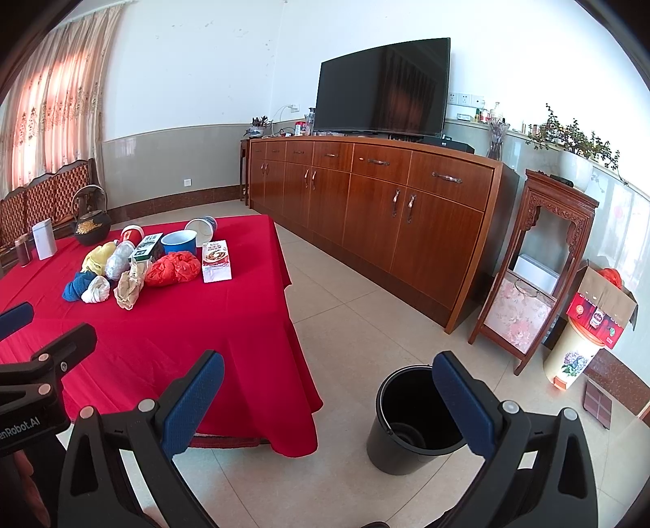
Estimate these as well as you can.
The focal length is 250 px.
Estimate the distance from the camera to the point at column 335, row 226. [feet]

5.0 ft

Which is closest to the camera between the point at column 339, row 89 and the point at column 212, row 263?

the point at column 212, row 263

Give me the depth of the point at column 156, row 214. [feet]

7.6 ft

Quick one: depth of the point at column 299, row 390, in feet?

1.4 ft

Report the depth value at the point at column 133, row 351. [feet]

1.0 ft

